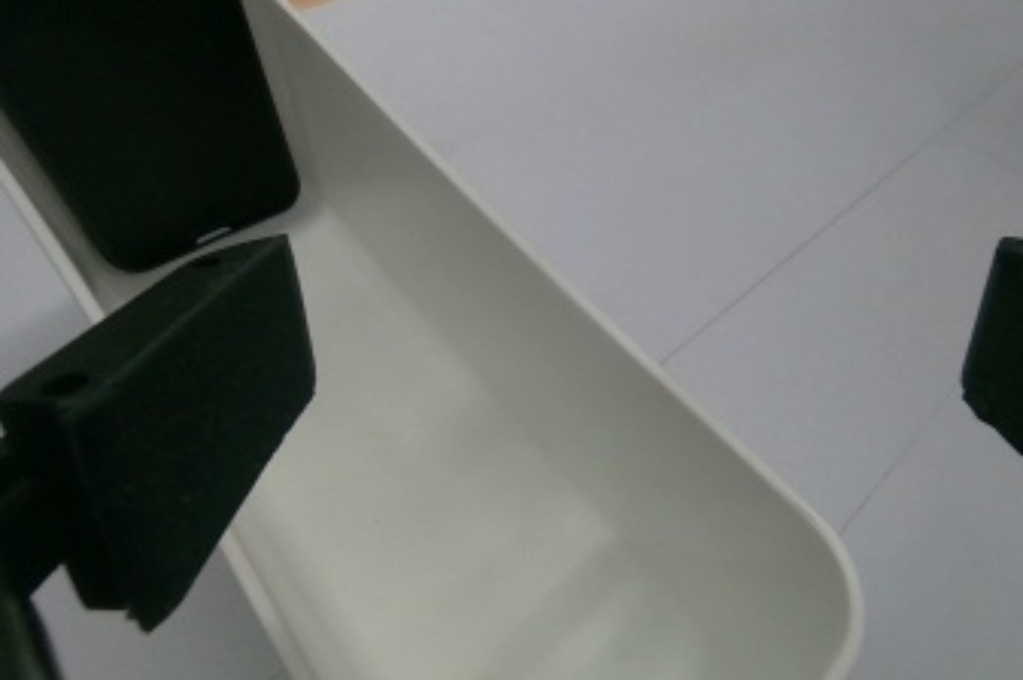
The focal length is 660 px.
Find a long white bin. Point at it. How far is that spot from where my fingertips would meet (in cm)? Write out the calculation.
Where the fingertips would meet: at (624, 287), depth: about 10.8 cm
Long white bin: at (511, 523), depth: about 22.4 cm
Ahead = object depth - fingertip depth = 22.4 - 10.8 = 11.6 cm
Right of the fingertips: about -3.3 cm
Down from the fingertips: about 7.5 cm
Straight-line distance = sqrt(ahead^2 + right^2 + down^2) = sqrt(11.6^2 + (-3.3)^2 + 7.5^2) = 14.2 cm
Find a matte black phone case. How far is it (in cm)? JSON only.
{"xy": [104, 40], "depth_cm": 20.6}
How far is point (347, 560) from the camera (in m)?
0.21
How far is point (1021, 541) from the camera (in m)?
0.25
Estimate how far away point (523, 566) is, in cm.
21.6
